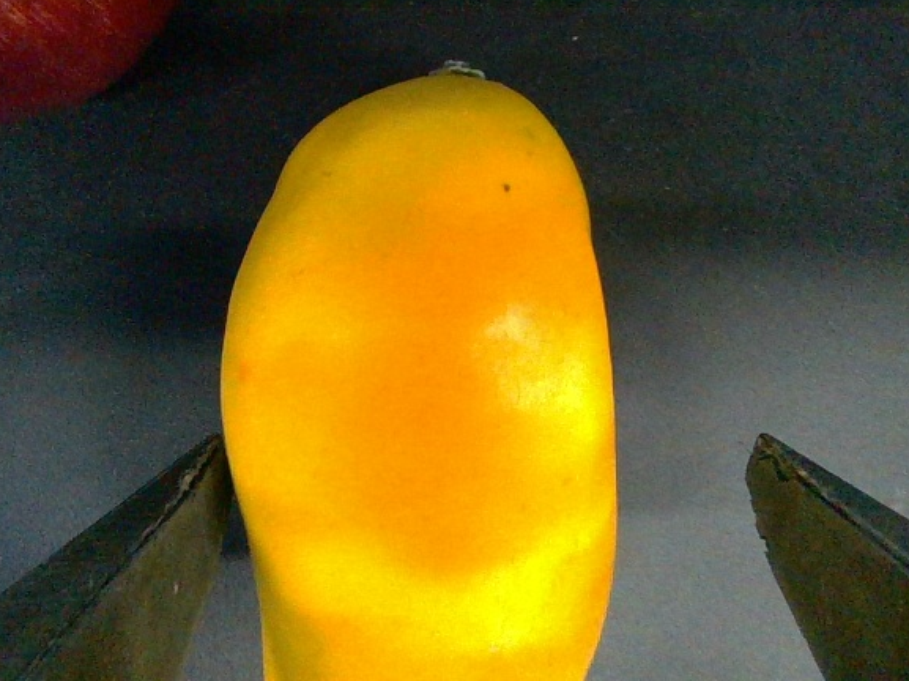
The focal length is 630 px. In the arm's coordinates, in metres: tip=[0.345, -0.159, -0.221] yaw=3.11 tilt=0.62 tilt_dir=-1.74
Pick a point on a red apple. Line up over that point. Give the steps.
Red apple: pixel (38, 11)
Where the gripper would land: (475, 451)
Offset right in the image ≈ -0.062 m
Offset up in the image ≈ 0.058 m
Image right, in the arm's axes = (cos(yaw), sin(yaw)) = (cos(3.11), sin(3.11)) = (-1.000, 0.032)
Image up, in the arm's axes = (-sin(yaw), cos(yaw)) = (-0.032, -1.000)
Move = offset right × image right + offset up × image up = -0.062 × (-1.000, 0.032) + 0.058 × (-0.032, -1.000) = (0.060, -0.060) m
Goal = tip + move = (0.345, -0.159) + (0.060, -0.060) = (0.405, -0.219) m
Distance to move = √(0.060² + (-0.060)²) = 0.085 m
Lined up before the move (within 0.02 m)? 0.085 ≥ 0.02, so no
